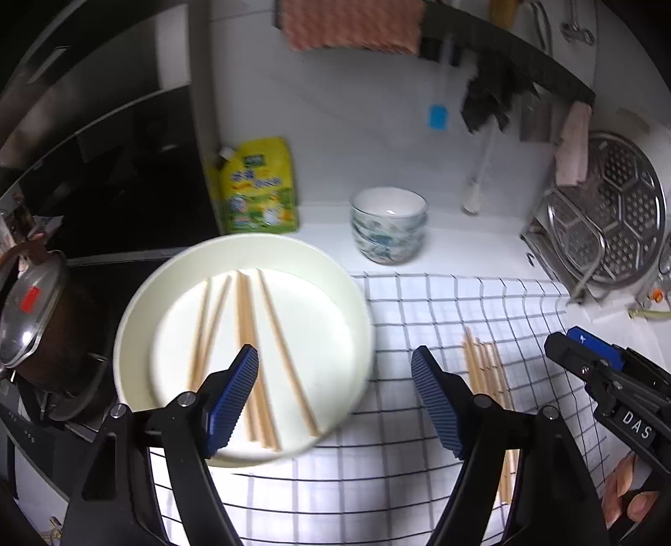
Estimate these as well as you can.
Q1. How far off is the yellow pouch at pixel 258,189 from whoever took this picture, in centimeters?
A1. 41.1

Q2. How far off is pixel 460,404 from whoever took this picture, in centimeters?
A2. 7.2

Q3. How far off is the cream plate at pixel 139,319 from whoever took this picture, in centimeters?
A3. 25.0

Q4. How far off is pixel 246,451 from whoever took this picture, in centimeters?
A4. 20.2

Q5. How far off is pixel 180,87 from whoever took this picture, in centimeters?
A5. 21.8

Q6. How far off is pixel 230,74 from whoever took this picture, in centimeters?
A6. 27.6

